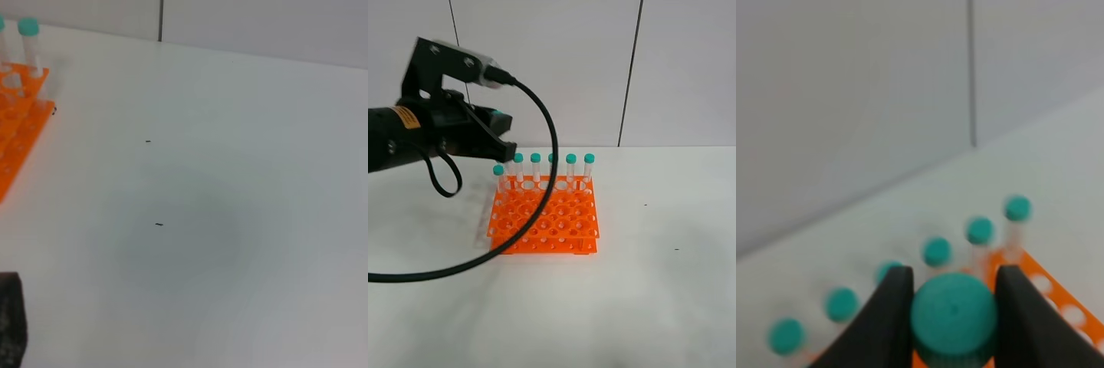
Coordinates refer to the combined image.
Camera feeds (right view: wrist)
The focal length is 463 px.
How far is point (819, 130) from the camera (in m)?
0.445
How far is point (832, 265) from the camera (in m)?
0.465
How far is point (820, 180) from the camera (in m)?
0.481
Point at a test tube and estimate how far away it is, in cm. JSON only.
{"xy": [952, 314], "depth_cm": 10.7}
